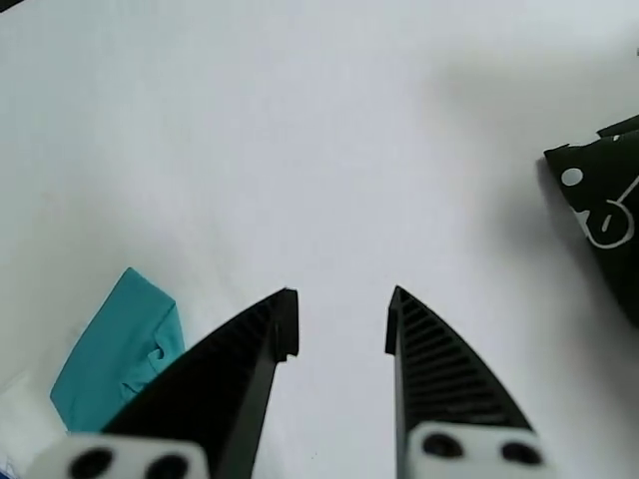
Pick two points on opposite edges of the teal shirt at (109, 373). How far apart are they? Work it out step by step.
Physical span ~ 11.9 cm
Edges: (69, 430), (166, 295)
Span in the image = sqrt((166 - 69)**2 + (430 - 295)**2) = 166 px
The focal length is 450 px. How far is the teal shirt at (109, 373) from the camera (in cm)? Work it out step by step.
Distance from the camera = focal length * physical span / span in the image = 450 * 11.9 / 166 = 32.3 cm
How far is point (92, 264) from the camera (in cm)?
32.2
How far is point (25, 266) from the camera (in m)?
0.33
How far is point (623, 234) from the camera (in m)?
0.24
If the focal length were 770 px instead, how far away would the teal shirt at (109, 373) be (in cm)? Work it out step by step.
Distance from the camera = focal length * physical span / span in the image = 770 * 11.9 / 166 = 55.2 cm
